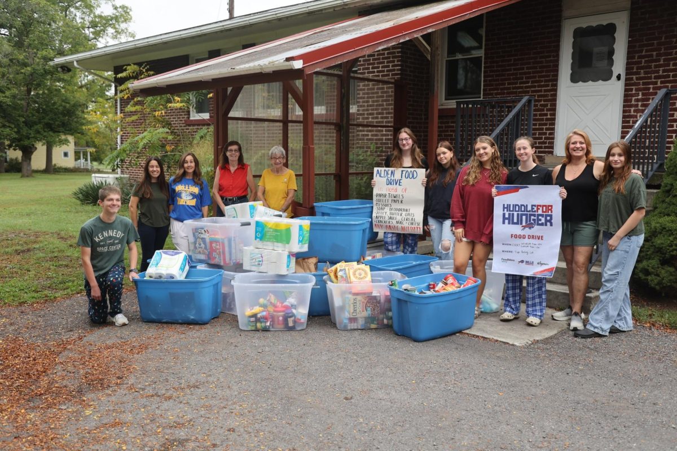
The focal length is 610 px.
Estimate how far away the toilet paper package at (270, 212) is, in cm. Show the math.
Endpoints: (254, 213), (286, 213)
True size: about 33.4 cm
Size in pixels = 286 - 254 = 32 px
Distance = focal length * true size / size in pixels = 610 * 33.4 / 32 = 636.7 cm
